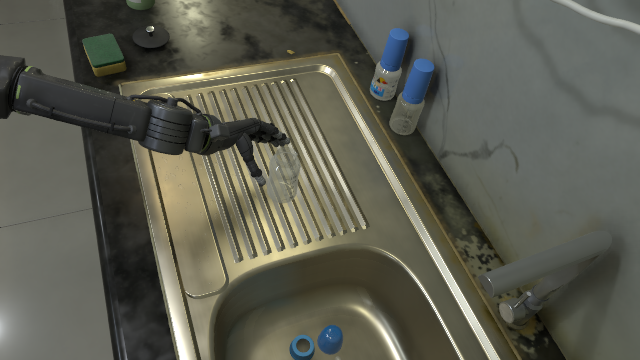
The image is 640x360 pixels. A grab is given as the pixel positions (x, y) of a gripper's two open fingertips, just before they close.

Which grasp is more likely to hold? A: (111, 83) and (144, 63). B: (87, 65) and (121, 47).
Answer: B

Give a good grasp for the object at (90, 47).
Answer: [[84, 62], [125, 54]]

